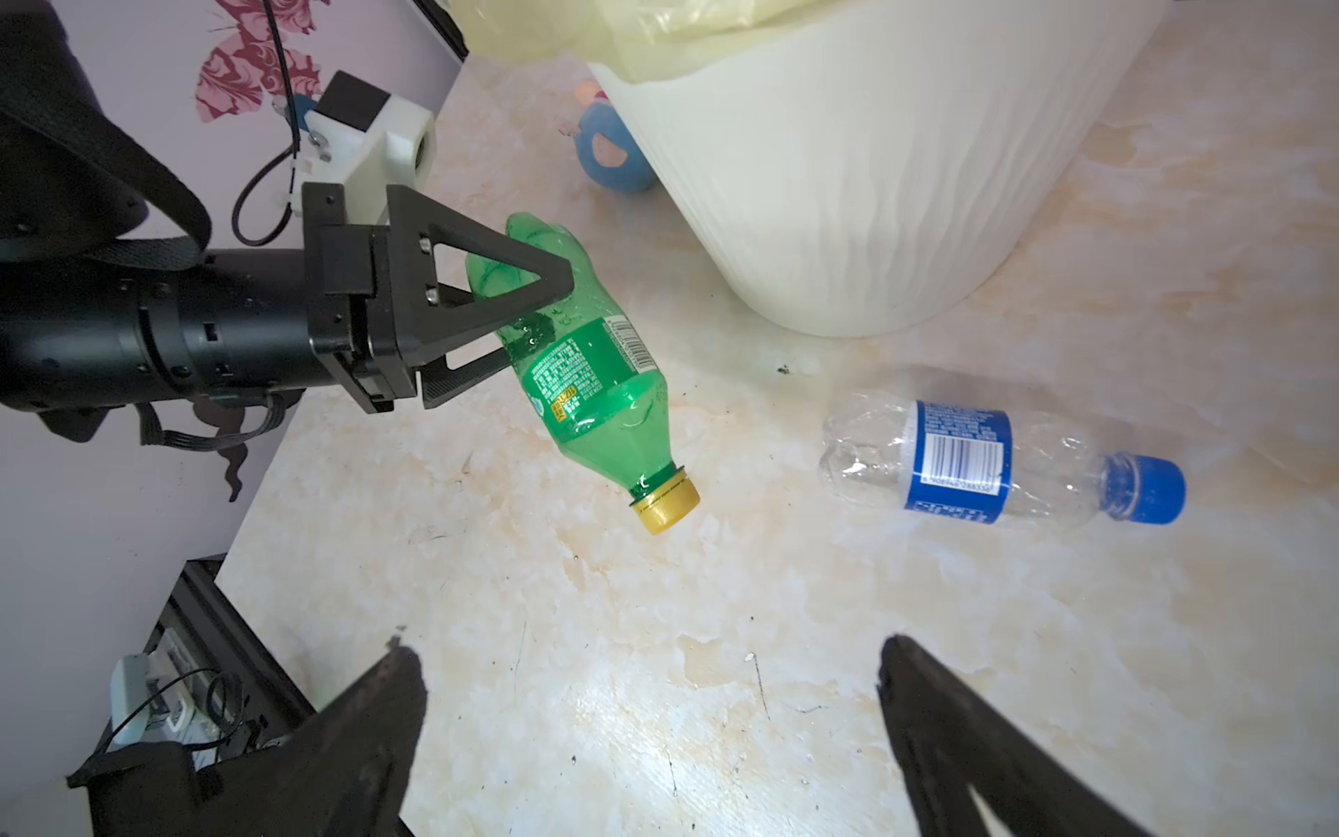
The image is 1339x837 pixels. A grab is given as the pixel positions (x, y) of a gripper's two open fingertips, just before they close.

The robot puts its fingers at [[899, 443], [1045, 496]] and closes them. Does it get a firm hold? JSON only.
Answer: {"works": false, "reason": "too_narrow"}

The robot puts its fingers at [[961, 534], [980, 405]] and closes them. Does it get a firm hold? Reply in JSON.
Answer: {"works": true}

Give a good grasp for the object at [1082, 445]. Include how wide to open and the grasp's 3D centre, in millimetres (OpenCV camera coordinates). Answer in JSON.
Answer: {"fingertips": [[971, 545], [978, 398]], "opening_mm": 75, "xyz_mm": [177, 36, 255]}

